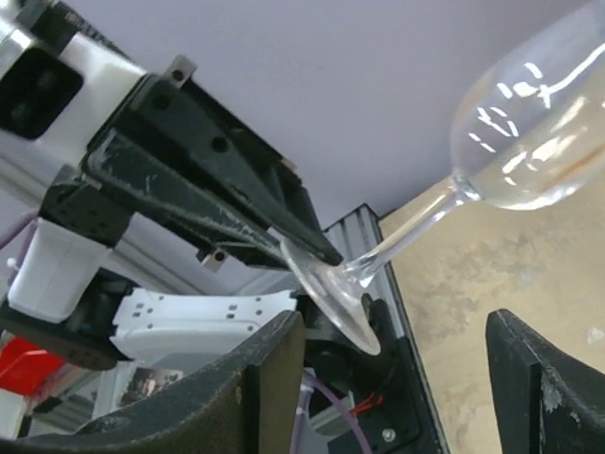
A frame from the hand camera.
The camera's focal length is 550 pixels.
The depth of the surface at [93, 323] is 58 centimetres.
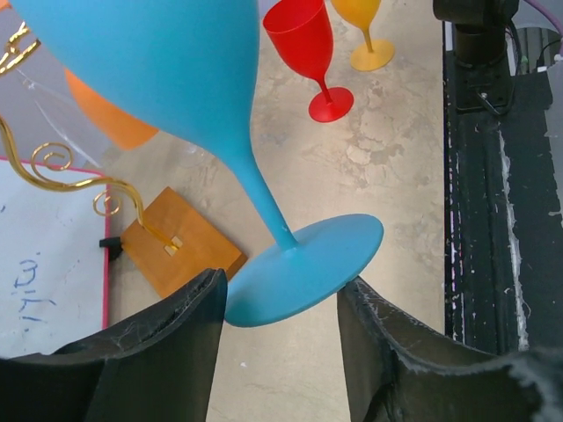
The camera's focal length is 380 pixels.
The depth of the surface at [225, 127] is 13 centimetres.
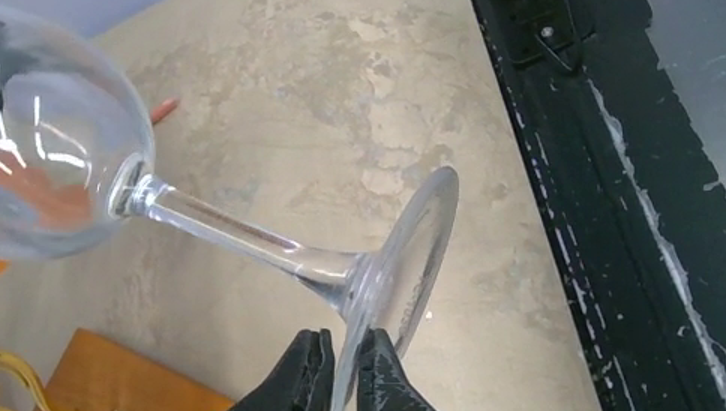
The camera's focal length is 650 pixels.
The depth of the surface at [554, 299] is 43 centimetres.
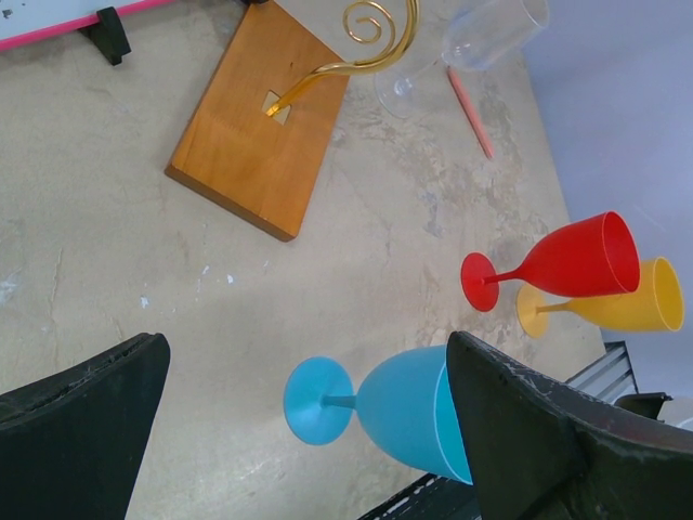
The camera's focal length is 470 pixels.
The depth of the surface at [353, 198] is 48 centimetres.
